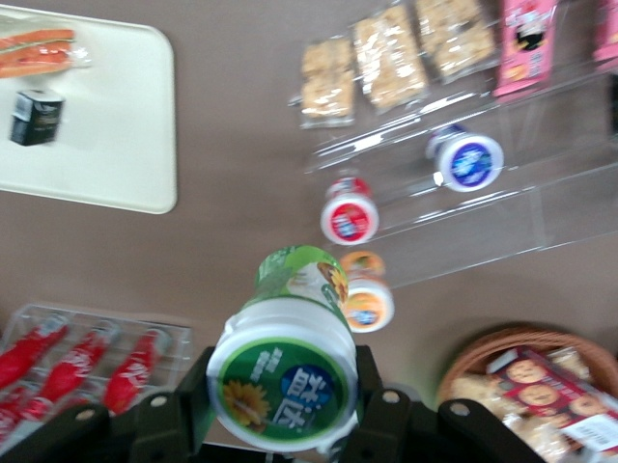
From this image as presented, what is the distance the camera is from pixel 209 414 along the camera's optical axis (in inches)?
5.05

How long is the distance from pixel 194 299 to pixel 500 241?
51.4 centimetres

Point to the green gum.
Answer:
(288, 364)

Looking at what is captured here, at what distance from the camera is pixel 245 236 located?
0.60 meters

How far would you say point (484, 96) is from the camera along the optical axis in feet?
1.57

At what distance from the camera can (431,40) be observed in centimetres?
43.2

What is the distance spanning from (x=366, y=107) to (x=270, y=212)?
20.9 centimetres

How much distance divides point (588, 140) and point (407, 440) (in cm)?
55.9

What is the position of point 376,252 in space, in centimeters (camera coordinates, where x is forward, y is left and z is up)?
(58.5, -9.8, -3.2)

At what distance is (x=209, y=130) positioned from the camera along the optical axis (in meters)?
0.54

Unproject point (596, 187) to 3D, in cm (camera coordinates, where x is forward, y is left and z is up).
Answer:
(51.6, -39.6, 6.2)

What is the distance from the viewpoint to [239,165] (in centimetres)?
55.1

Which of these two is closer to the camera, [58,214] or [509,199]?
[509,199]

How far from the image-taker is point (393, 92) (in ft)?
1.47

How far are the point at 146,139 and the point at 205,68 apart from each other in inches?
5.44

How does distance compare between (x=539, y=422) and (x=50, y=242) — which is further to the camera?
(x=50, y=242)

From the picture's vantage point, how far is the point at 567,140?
49.5 cm

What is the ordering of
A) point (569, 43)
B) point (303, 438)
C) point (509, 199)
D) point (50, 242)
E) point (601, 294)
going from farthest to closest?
point (50, 242) > point (601, 294) > point (509, 199) > point (569, 43) > point (303, 438)
